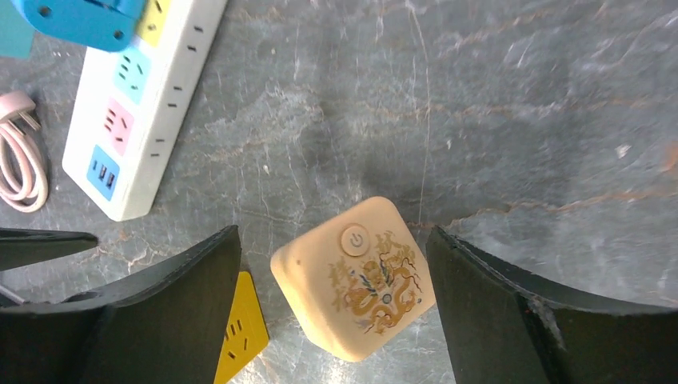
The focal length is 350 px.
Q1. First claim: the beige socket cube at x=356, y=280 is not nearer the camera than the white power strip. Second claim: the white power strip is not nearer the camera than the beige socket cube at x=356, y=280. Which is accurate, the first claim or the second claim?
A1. The second claim

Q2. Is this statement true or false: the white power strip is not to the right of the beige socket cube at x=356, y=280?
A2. True

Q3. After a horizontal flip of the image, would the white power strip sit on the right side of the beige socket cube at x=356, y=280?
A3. Yes

